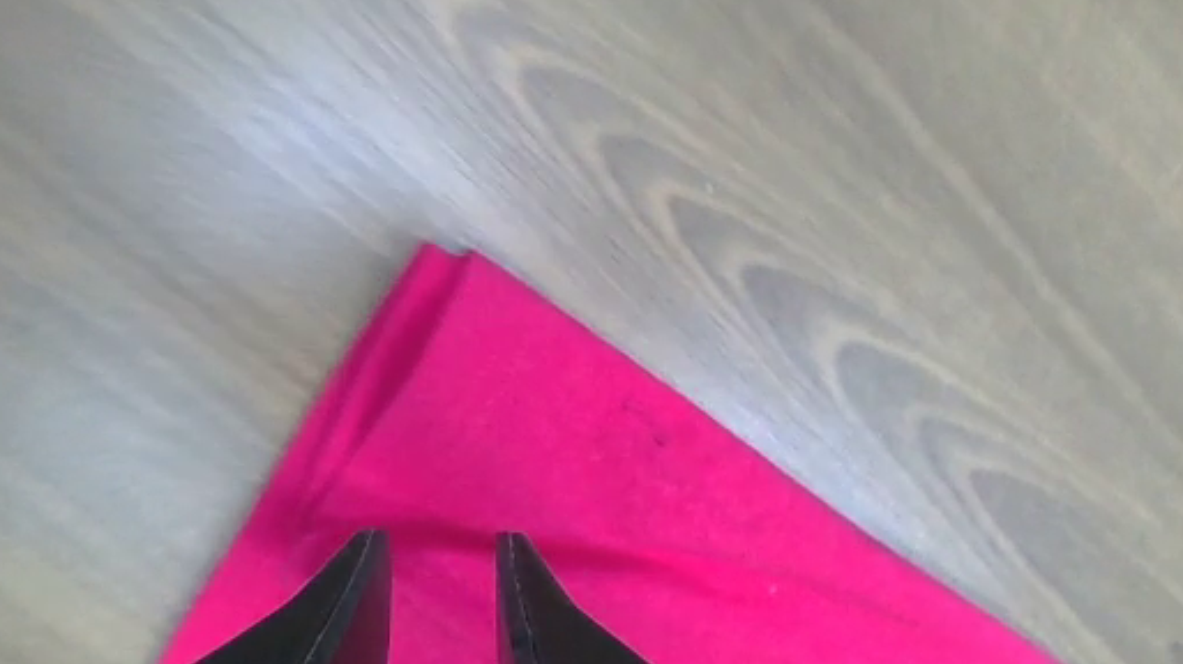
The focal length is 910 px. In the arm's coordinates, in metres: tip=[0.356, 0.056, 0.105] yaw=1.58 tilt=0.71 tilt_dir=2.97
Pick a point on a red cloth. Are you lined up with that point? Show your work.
Red cloth: at (476, 416)
Going straight down, the gripper lands at: (402, 452)
Error right in the image: about 0.019 m
Error up in the image: about 0.009 m
Image right, in the arm's axes = (cos(yaw), sin(yaw)) = (cos(1.58), sin(1.58)) = (-0.009, 1.000)
Image up, in the arm's axes = (-sin(yaw), cos(yaw)) = (-1.000, -0.009)
Move = error right * image right + error up * image up = 0.019 * (-0.009, 1.000) + 0.009 * (-1.000, -0.009) = (-0.009, 0.019) m
Target = tip + move = (0.356, 0.056) + (-0.009, 0.019) = (0.347, 0.075) m
Length of the move = sqrt((-0.009)^2 + 0.019^2) = 0.021 m
Lined up (within 0.02 m)? 0.021 >= 0.02, so no
